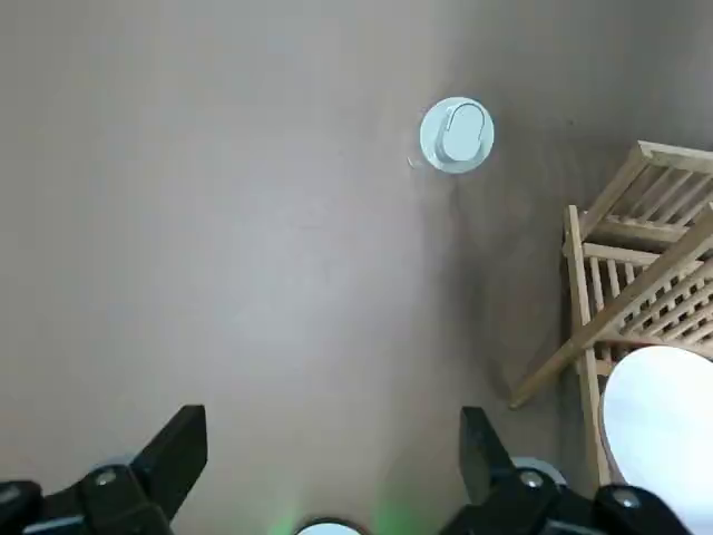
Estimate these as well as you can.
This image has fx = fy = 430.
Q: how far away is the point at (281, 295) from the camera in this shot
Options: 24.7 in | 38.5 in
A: 24.7 in
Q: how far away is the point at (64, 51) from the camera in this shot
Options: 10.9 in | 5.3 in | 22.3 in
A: 22.3 in
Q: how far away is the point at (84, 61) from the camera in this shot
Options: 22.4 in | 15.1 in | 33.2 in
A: 22.4 in
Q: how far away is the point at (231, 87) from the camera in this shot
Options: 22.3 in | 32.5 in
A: 22.3 in
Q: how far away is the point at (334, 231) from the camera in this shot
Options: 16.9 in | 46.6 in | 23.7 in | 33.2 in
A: 23.7 in
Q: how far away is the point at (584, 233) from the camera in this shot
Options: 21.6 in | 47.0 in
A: 21.6 in
